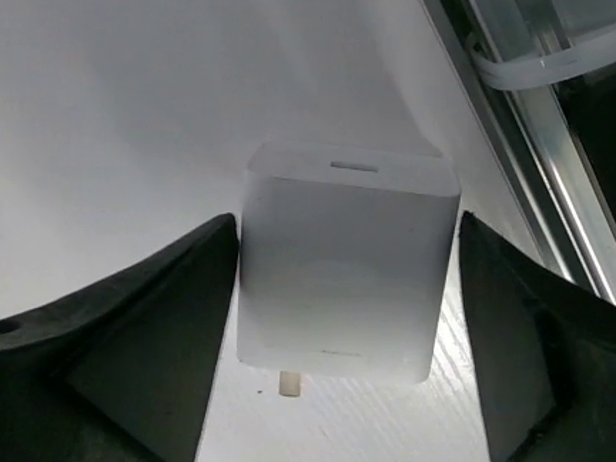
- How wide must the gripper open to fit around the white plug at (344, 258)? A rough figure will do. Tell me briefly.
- It's about 51 mm across.
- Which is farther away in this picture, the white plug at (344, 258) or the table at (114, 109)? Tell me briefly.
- Farther: the table
